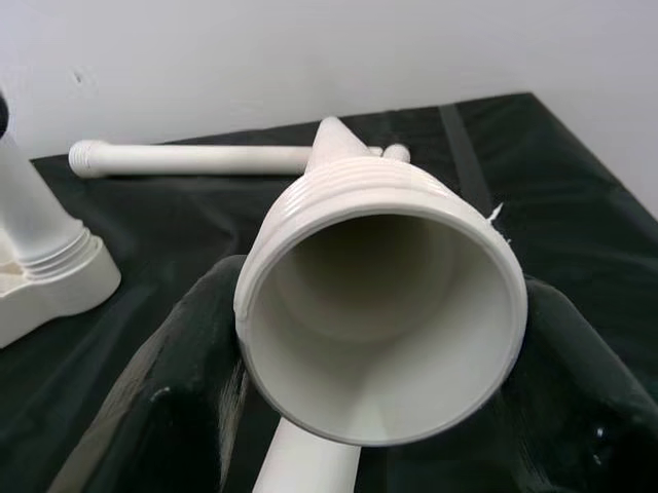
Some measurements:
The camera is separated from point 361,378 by 8.7 centimeters.
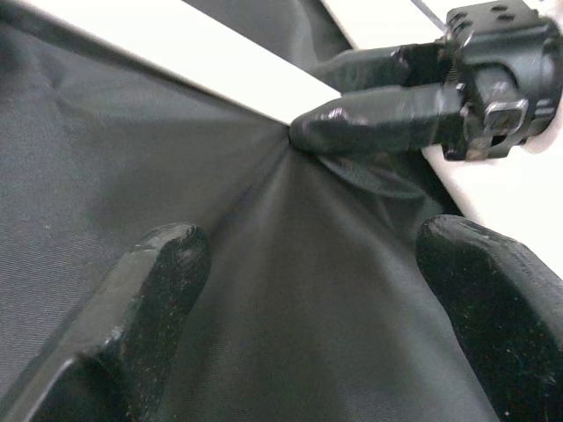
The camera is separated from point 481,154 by 13.9 centimeters.
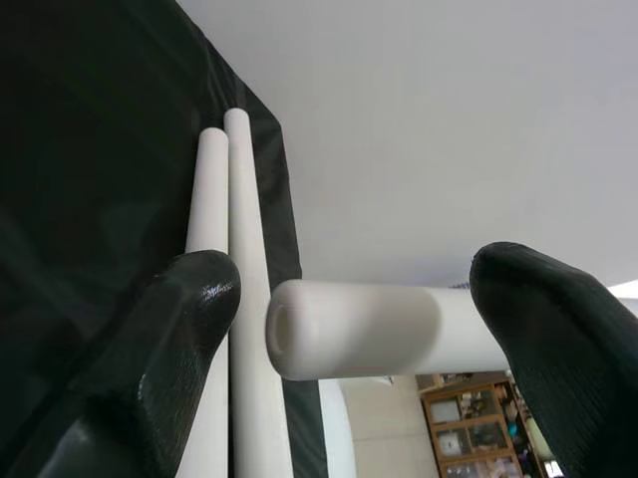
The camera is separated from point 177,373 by 6.5 centimeters.
